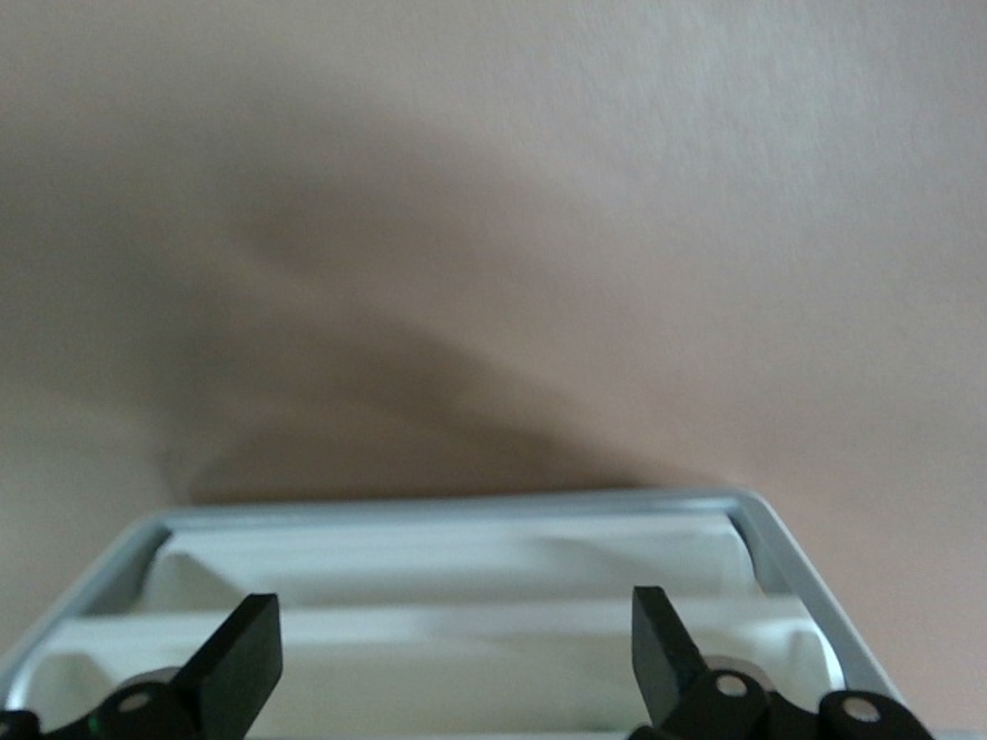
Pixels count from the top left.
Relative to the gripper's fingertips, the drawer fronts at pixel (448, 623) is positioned 6 millimetres to the left, 21 millimetres down and 28 millimetres forward.
